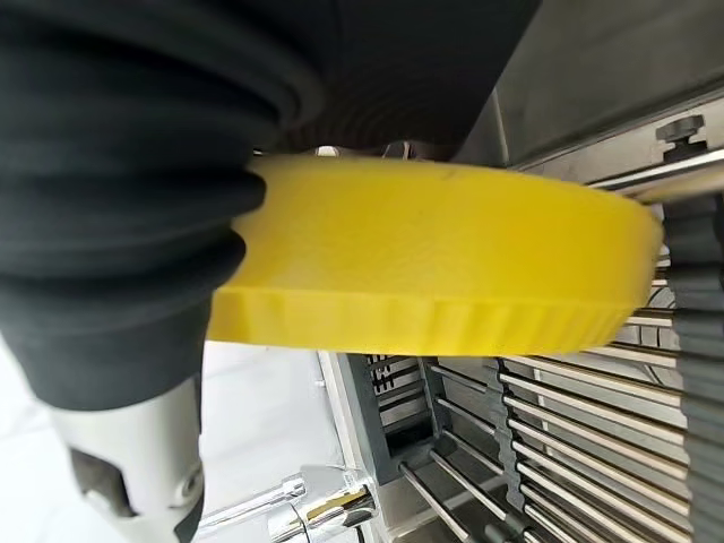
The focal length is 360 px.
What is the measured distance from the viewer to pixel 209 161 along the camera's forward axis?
0.05m

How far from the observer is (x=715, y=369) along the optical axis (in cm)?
12.3

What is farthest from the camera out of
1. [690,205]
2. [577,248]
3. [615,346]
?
[615,346]

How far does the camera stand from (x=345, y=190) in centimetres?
7.7

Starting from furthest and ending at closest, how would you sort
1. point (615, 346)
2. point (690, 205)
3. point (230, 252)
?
point (615, 346)
point (690, 205)
point (230, 252)

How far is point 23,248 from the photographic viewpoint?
0.04 meters

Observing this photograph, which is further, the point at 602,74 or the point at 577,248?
the point at 602,74

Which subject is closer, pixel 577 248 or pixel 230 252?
pixel 230 252

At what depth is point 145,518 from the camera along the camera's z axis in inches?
2.84

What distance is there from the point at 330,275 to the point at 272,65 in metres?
0.04

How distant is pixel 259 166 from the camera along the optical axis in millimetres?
77

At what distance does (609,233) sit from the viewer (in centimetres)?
9.2

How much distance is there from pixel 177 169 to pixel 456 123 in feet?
0.23

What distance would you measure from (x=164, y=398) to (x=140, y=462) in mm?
14

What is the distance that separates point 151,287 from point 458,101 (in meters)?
0.07

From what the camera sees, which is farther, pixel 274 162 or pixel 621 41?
pixel 621 41

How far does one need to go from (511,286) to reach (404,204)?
0.03m

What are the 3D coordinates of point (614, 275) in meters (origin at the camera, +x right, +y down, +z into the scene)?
(0.073, -0.004, 0.097)

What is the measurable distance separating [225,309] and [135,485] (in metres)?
0.04

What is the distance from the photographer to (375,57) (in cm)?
6.5

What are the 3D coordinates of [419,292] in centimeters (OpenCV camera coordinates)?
(1.8, 0.0, 8.5)

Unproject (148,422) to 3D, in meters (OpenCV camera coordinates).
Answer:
(-0.035, 0.023, 0.064)

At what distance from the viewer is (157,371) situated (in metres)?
0.06
